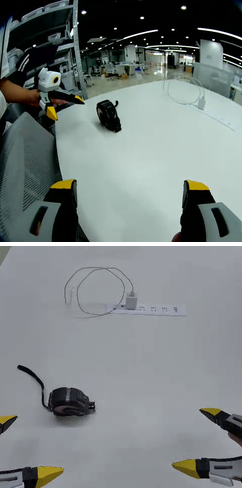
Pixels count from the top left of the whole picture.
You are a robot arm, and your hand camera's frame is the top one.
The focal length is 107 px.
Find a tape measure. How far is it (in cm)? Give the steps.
Position in the image: (108, 114)
Edge pixels: (106, 99), (110, 130)
Span in pixels = √((110 − 106)² + (130 − 99)²) = 31 px
Real span ≈ 10.0 cm
Distance = focal length × real span / span in pixels = 107 × 10.0 / 31 = 34.5 cm
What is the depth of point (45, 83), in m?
0.231
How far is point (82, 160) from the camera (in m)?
0.253
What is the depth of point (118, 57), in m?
5.101
